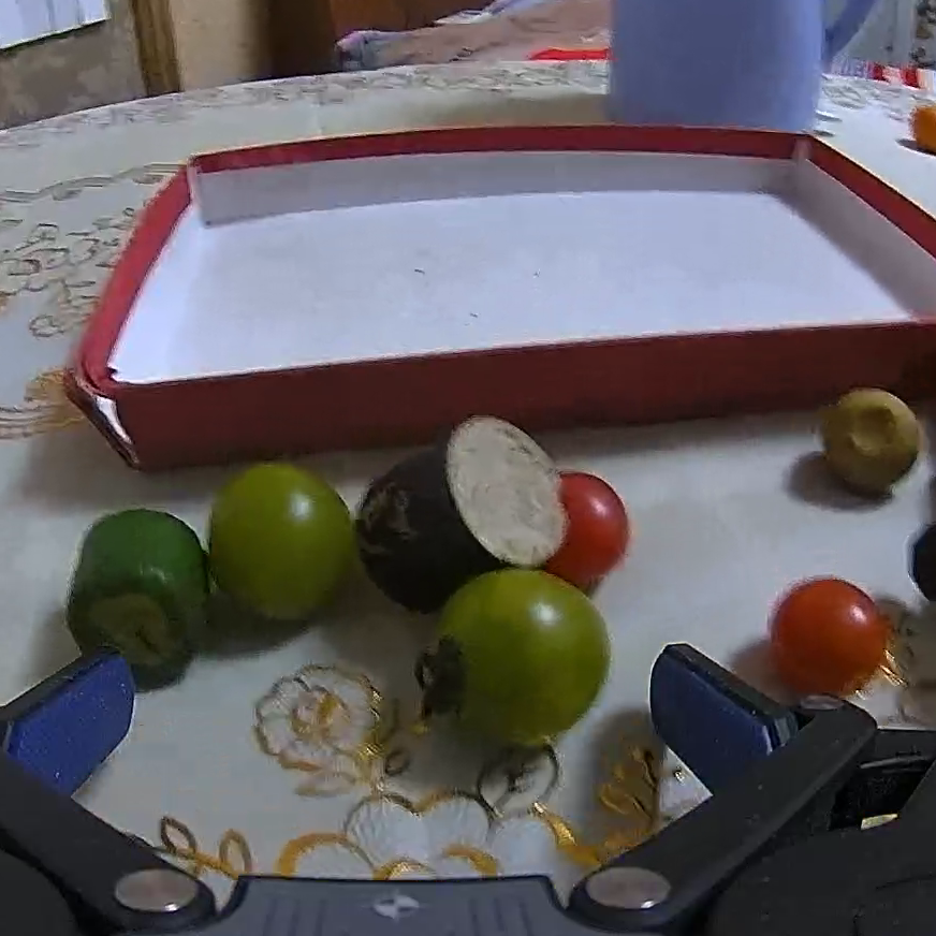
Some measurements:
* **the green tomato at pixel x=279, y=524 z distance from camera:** 16.7 centimetres
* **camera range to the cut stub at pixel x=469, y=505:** 15.4 centimetres
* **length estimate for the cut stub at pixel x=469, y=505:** 4.5 centimetres
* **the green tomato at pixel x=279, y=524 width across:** 3.2 centimetres
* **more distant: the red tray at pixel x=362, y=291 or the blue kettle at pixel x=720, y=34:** The blue kettle
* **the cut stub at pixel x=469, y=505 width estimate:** 2.8 centimetres
